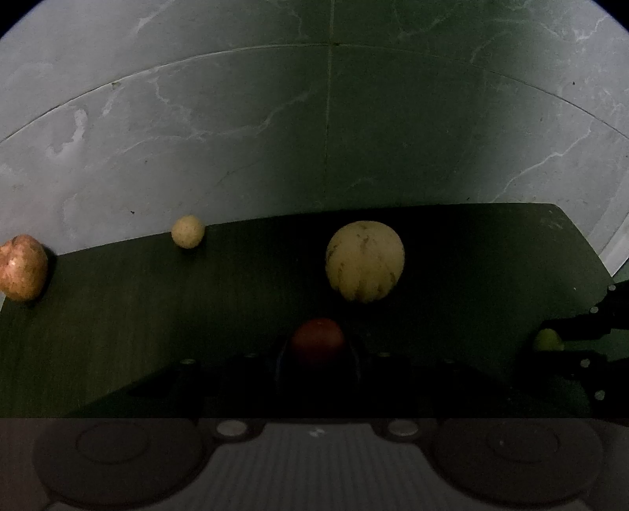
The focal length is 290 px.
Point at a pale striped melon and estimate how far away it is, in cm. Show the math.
Position in the image: (364, 261)
Edge pixels: (361, 302), (368, 220)
Apparent size = √((368 - 361)² + (302 - 220)²) = 82 px
Real size ≈ 5.0 cm
Depth = focal length × real size / apparent size = 290 × 5.0 / 82 = 17.7 cm
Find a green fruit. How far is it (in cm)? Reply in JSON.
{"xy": [547, 340], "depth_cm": 15.2}
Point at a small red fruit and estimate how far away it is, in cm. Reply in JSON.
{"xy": [317, 340], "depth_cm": 14.2}
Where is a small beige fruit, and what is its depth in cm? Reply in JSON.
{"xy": [187, 231], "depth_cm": 20.7}
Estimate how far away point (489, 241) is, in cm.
23.8
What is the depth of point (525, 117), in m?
0.200
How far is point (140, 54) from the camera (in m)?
0.118
